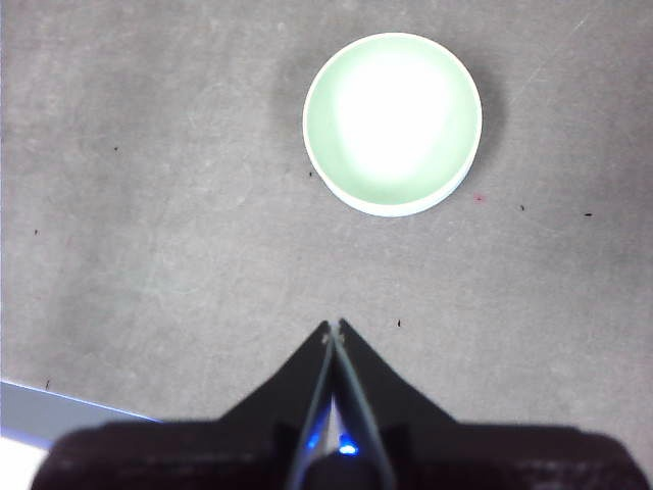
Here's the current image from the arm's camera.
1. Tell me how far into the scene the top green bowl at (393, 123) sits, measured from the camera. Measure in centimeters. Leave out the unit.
43.1
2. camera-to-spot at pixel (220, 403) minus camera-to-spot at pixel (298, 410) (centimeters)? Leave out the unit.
34.0
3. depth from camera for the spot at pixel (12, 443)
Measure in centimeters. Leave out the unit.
44.6
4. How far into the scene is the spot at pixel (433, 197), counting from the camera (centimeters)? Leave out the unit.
36.4
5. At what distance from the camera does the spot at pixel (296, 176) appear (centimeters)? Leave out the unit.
45.2
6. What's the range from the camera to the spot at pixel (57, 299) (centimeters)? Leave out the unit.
46.7
